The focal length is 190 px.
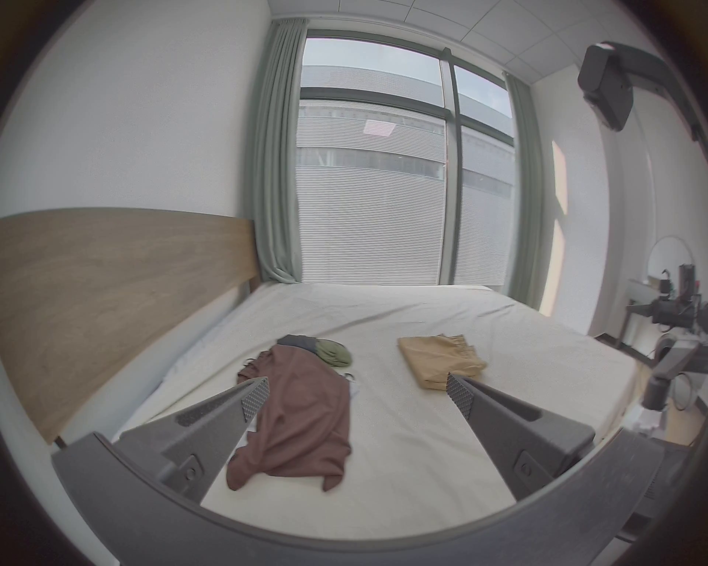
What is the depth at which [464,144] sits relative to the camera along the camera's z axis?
1393 mm

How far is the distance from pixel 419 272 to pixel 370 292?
0.642 metres

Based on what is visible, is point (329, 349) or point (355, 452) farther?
point (329, 349)

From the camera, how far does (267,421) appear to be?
0.936 ft

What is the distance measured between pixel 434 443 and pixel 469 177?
1.953 meters

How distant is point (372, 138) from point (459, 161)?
78.1 centimetres

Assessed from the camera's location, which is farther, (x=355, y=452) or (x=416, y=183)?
(x=416, y=183)

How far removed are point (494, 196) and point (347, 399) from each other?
82.84 inches

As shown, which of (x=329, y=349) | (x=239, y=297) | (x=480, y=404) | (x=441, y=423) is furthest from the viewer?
(x=239, y=297)

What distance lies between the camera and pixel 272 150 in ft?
3.615

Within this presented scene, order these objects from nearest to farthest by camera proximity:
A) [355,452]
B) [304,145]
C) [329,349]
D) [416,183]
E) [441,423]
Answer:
[355,452] → [441,423] → [329,349] → [304,145] → [416,183]

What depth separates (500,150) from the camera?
143.7 cm

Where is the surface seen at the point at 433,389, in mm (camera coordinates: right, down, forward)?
(223, 297, 468)

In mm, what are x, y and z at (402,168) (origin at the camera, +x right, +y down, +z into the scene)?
(416, -987, 1469)

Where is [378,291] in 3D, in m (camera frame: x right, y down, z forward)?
(0.177, 0.059, 1.359)

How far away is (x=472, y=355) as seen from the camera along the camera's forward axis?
0.547 meters

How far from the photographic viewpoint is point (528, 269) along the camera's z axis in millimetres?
1562

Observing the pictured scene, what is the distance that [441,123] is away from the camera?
1402 millimetres

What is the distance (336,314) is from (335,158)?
124.3 centimetres

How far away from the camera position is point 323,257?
5.087 feet

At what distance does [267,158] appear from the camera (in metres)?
1.101

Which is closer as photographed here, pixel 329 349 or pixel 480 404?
pixel 480 404

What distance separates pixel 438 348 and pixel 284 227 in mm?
1216
